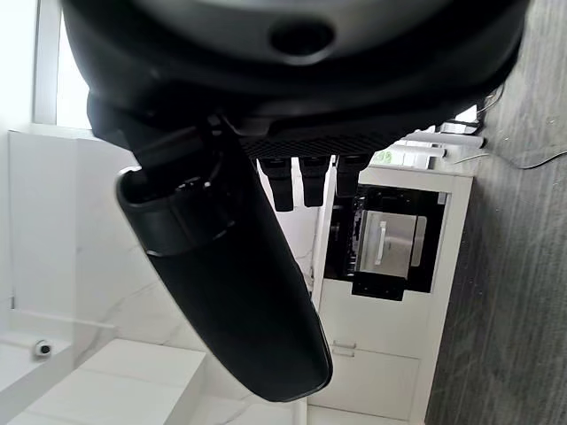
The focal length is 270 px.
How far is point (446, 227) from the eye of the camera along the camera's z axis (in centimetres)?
136.7

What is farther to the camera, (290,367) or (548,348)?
(548,348)

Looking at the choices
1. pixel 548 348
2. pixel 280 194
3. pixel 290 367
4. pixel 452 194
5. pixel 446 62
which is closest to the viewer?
pixel 446 62

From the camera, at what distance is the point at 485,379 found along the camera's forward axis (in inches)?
44.09

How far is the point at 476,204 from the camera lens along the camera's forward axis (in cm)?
131.9

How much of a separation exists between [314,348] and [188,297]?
0.039 metres

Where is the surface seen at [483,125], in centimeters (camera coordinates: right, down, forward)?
(100.7, -49.2, 134.0)

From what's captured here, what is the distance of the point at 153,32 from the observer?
0.134 feet

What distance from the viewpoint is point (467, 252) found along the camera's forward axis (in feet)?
4.408

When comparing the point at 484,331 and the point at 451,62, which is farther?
the point at 484,331

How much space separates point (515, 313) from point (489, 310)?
137 millimetres

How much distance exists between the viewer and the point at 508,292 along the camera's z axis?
105.4 cm

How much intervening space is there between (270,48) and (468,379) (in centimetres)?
163.4

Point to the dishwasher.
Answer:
(383, 244)

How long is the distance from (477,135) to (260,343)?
5.597 ft

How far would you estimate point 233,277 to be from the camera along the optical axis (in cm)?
6.0

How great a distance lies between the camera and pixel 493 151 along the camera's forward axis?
1243 mm

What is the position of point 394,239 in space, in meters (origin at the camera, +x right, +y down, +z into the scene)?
(0.508, 0.076, 1.212)
